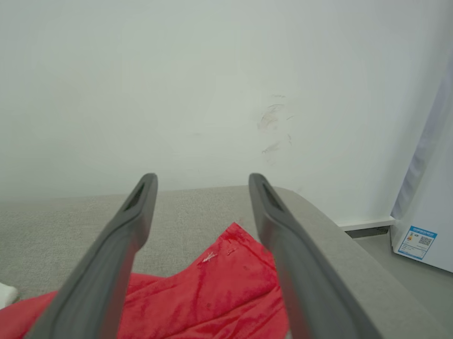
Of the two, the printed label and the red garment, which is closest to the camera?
It looks like the red garment is nearer.
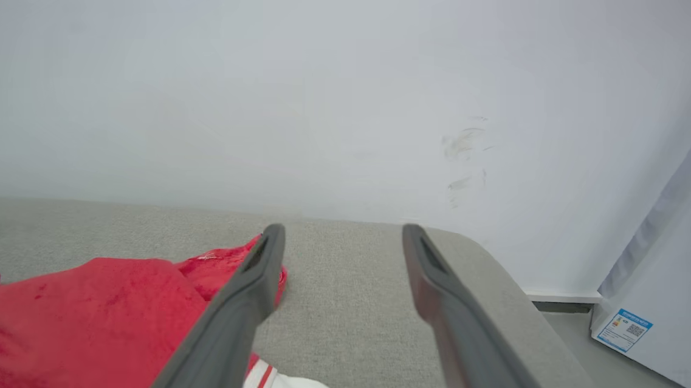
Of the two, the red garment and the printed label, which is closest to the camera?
It looks like the red garment is nearer.
